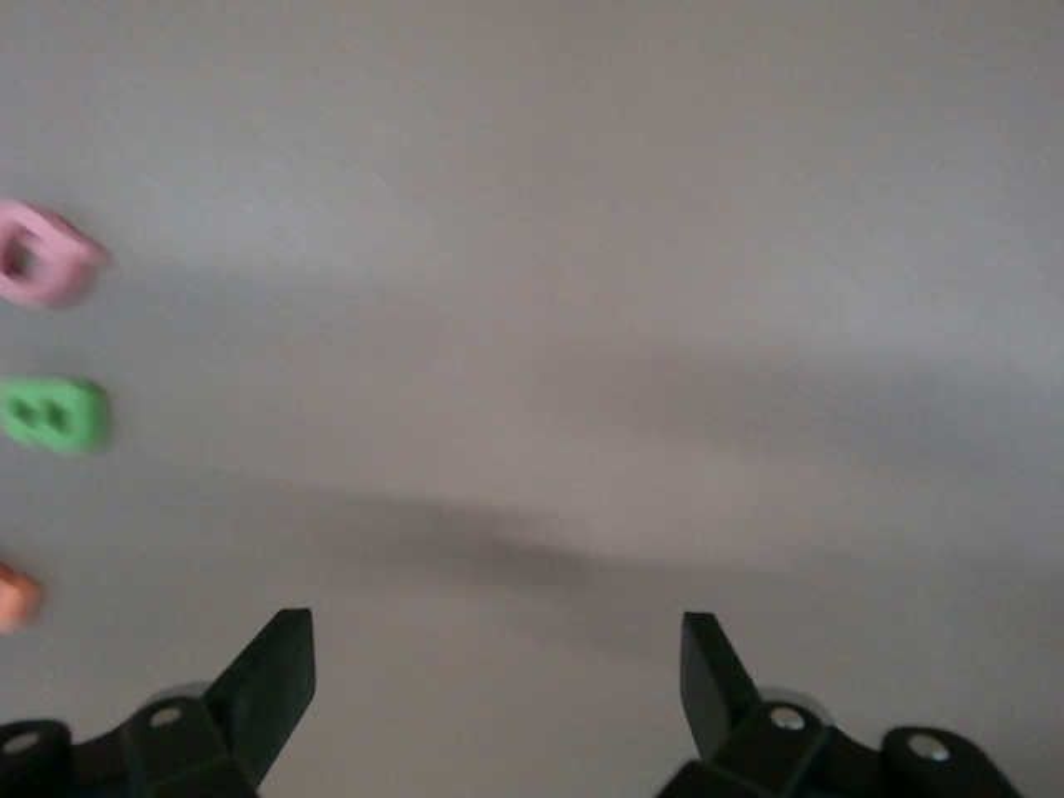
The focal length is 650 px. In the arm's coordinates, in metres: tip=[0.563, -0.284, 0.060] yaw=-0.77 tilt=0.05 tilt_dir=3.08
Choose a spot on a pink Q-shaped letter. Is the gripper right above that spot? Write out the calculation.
Pink Q-shaped letter: at (60, 261)
Spot straight below the gripper: (516, 556)
Gap right in the image ≈ -0.152 m
Gap up in the image ≈ 0.106 m
Image right, in the arm's axes = (cos(yaw), sin(yaw)) = (cos(-0.77), sin(-0.77)) = (0.718, -0.696)
Image up, in the arm's axes = (-sin(yaw), cos(yaw)) = (0.696, 0.718)
Move = gap right · image right + gap up · image up = -0.152 · (0.718, -0.696) + 0.106 · (0.696, 0.718) = (-0.035, 0.182) m
New position = tip + move = (0.563, -0.284) + (-0.035, 0.182) = (0.528, -0.102) m
Distance to move = √((-0.035)² + 0.182²) = 0.185 m
Lined up (within 0.02 m)? 0.185 ≥ 0.02, so no
